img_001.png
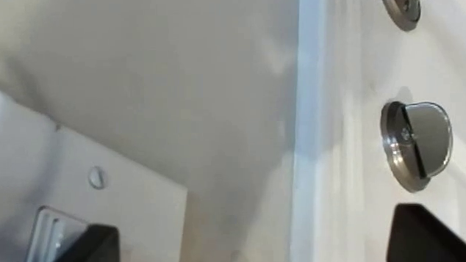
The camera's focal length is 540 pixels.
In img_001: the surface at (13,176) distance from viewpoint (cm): 14
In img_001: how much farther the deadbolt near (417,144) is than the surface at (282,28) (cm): 9
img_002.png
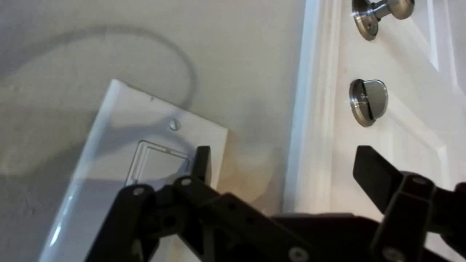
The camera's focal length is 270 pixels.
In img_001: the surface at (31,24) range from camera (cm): 17
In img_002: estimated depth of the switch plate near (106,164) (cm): 13
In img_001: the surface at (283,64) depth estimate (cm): 28
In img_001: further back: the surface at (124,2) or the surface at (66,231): surface at (124,2)
